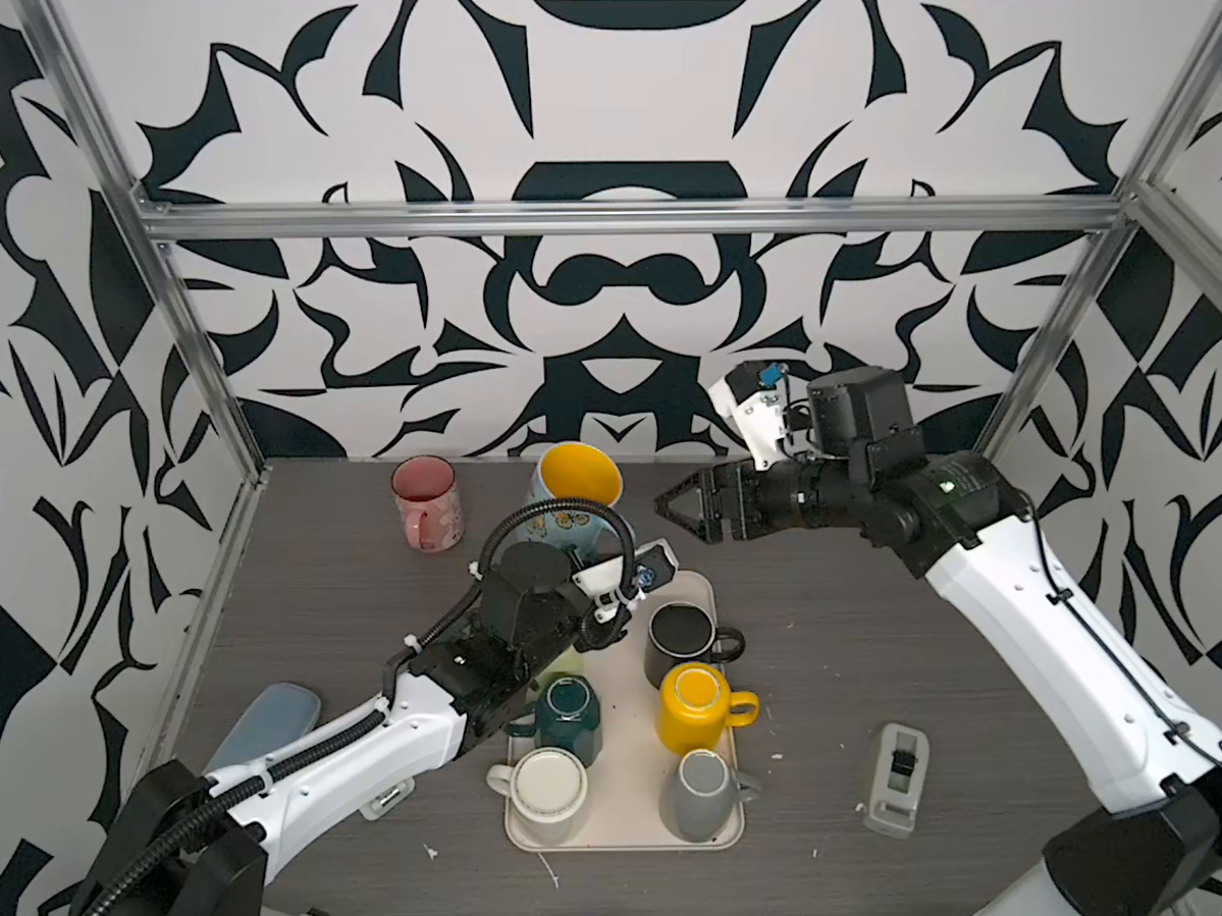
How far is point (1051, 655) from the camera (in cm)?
46.7
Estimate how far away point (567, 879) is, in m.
0.835
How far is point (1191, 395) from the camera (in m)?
0.859
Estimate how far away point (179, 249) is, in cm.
99.6
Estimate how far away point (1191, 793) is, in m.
0.420
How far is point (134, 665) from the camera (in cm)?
97.2
